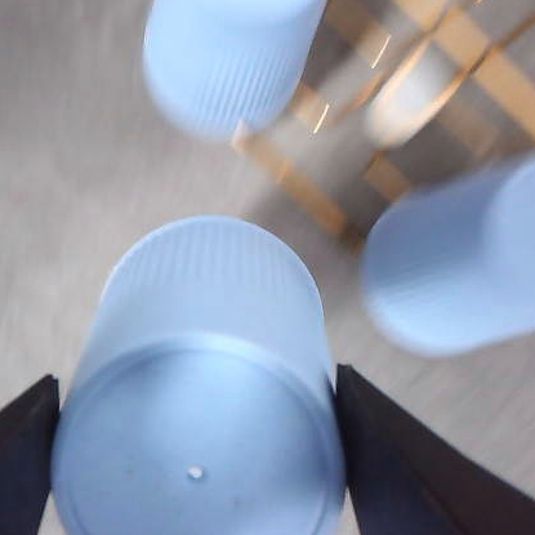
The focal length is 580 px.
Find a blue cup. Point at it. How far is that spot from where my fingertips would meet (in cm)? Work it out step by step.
Where the fingertips would meet: at (198, 391), depth: about 12.3 cm
Blue cup: at (199, 444), depth: about 10.9 cm
Ahead = object depth - fingertip depth = 10.9 - 12.3 = -1.4 cm
Right of the fingertips: about 0.0 cm
Down from the fingertips: about 0.7 cm
Distance = sqrt(ahead^2 + right^2 + down^2) = sqrt((-1.4)^2 + 0.0^2 + 0.7^2) = 1.6 cm
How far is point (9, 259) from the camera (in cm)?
34.3
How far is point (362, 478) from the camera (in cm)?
10.1
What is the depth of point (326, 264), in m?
0.346
